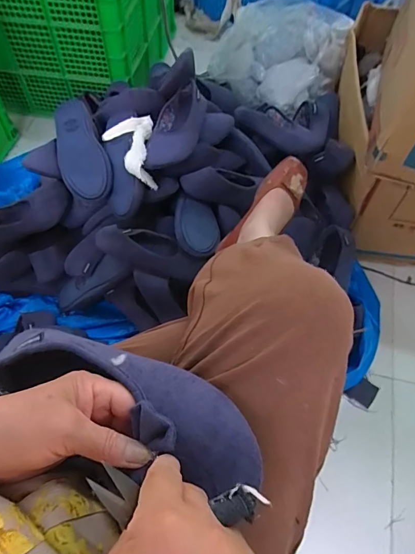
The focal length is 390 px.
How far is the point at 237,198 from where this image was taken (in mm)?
906

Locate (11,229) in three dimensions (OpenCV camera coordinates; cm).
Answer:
(-46.6, -10.9, 90.1)

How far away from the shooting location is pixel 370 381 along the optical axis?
889 millimetres

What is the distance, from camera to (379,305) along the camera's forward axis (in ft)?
3.271

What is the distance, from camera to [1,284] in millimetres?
929

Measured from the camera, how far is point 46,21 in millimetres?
1144

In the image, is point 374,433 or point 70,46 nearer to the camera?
point 374,433

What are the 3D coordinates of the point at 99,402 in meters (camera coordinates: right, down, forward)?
(-0.077, 0.089, 0.261)

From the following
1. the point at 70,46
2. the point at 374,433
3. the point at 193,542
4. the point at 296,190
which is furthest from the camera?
the point at 70,46

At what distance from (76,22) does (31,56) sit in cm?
21.2

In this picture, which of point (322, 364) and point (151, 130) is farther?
point (151, 130)

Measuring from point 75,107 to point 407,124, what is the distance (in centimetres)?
66.4

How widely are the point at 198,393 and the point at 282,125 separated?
3.192ft

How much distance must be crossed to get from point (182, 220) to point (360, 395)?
0.561 m

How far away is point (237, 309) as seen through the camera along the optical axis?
32.2cm

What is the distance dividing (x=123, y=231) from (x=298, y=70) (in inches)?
32.77

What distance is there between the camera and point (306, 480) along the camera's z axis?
0.283 meters

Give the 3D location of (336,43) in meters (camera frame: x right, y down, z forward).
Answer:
(0.386, -0.701, 1.269)

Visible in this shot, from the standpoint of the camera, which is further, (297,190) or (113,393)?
(297,190)

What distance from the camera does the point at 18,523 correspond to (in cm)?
20.9

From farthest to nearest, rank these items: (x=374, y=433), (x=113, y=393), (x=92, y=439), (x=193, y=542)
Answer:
(x=374, y=433), (x=113, y=393), (x=92, y=439), (x=193, y=542)

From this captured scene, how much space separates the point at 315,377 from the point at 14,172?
3.919 feet

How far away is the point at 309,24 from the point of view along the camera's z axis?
125.9 centimetres
